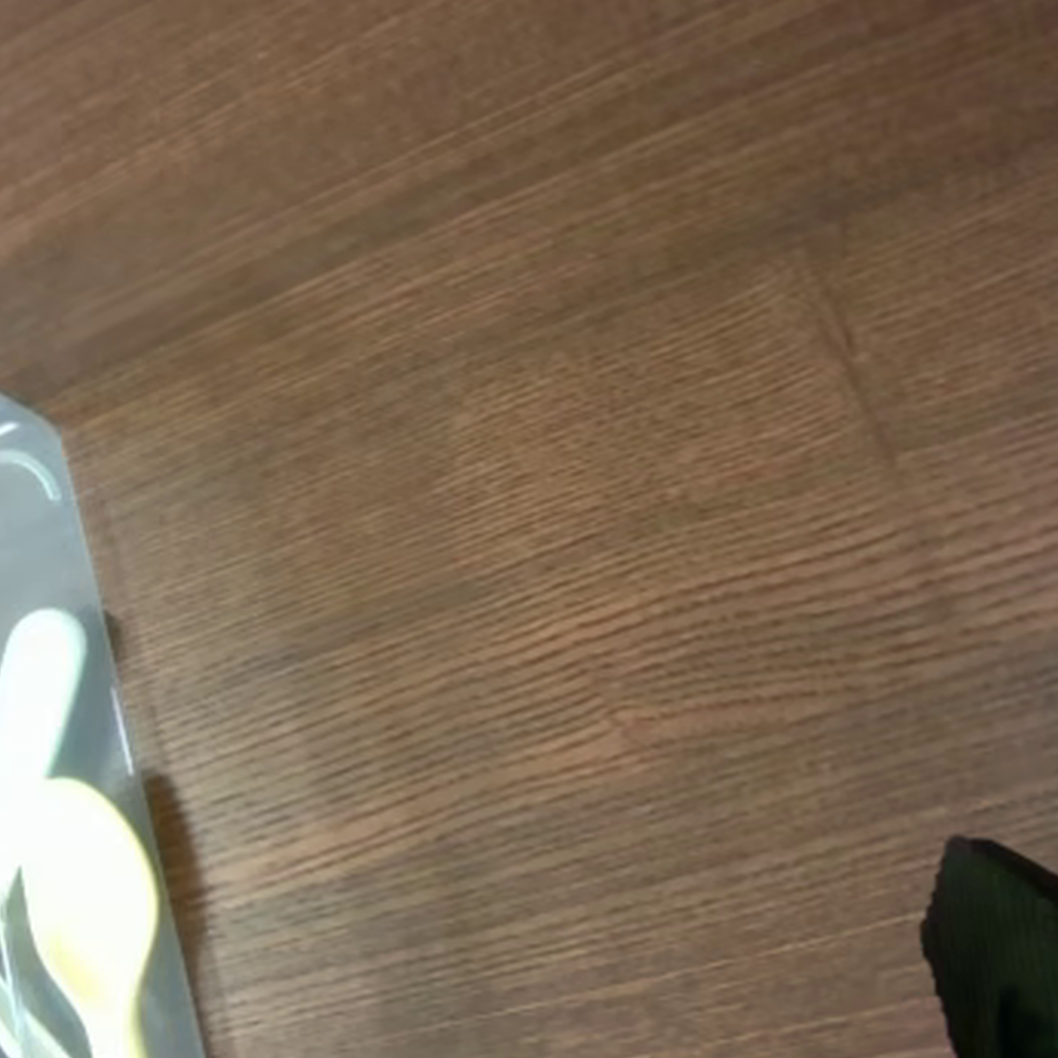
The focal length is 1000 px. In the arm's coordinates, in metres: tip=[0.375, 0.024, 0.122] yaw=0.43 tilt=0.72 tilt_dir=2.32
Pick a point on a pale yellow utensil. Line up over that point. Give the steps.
Pale yellow utensil: at (81, 866)
Going straight down, the gripper lands at: (607, 815)
Gap right in the picture ≈ -0.123 m
Gap up in the picture ≈ -0.014 m
Picture right, in the arm's axes = (cos(yaw), sin(yaw)) = (cos(0.43), sin(0.43)) = (0.909, 0.417)
Picture up, in the arm's axes = (-sin(yaw), cos(yaw)) = (-0.417, 0.909)
Move = gap right × picture right + gap up × picture up = -0.123 × (0.909, 0.417) + (-0.014) × (-0.417, 0.909) = (-0.106, -0.064) m
Goal = tip + move = (0.375, 0.024) + (-0.106, -0.064) = (0.269, -0.040) m
Distance to move = √((-0.106)² + (-0.064)²) = 0.124 m
Lined up before the move (within 0.02 m)? 0.124 ≥ 0.02, so no
